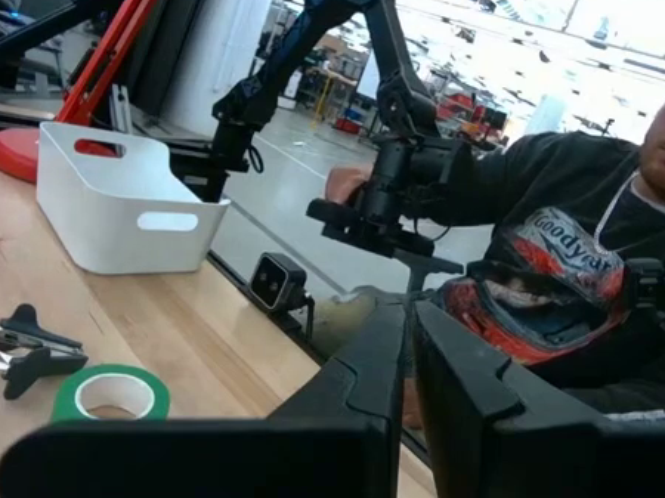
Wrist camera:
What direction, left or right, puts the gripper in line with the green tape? left
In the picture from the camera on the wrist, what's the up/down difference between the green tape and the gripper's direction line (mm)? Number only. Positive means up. -135
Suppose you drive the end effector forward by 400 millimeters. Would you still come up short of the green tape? no
